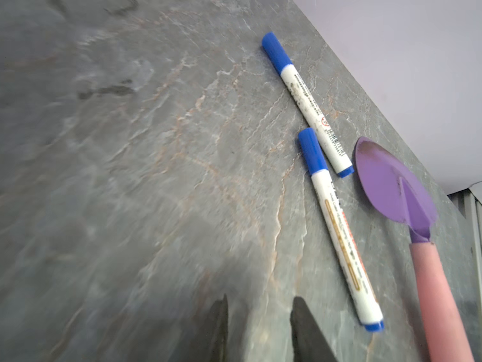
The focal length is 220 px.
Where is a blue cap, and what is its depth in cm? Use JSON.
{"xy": [273, 47], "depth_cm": 18.9}
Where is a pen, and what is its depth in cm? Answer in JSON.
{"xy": [358, 282], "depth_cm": 13.8}
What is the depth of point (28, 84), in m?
0.10
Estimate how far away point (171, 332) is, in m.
0.09
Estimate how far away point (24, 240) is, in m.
0.08
